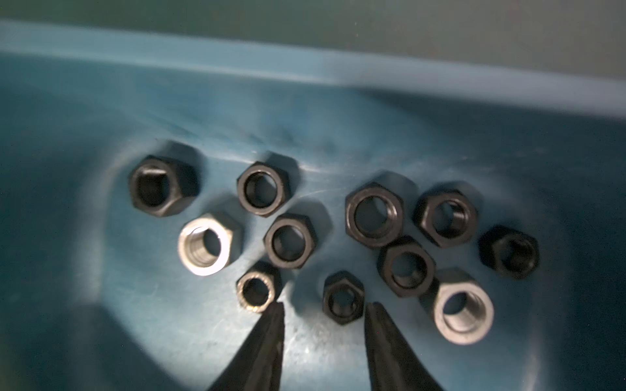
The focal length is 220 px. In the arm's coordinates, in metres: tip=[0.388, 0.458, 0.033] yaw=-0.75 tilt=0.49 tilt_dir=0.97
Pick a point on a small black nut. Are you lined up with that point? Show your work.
Small black nut: pixel (259, 170)
Where the gripper would land: (320, 305)
Error right in the image ≈ -0.025 m
Error up in the image ≈ 0.059 m
Image right, in the arm's axes = (cos(yaw), sin(yaw)) = (cos(-0.75), sin(-0.75)) = (0.732, -0.682)
Image up, in the arm's axes = (-sin(yaw), cos(yaw)) = (0.682, 0.732)
Move = error right * image right + error up * image up = -0.025 * (0.732, -0.682) + 0.059 * (0.682, 0.732) = (0.022, 0.060) m
Goal = tip + move = (0.388, 0.458) + (0.022, 0.060) = (0.410, 0.518) m
Distance to move = sqrt(0.022^2 + 0.060^2) = 0.064 m
Lined up (within 0.02 m)? 0.064 >= 0.02, so no
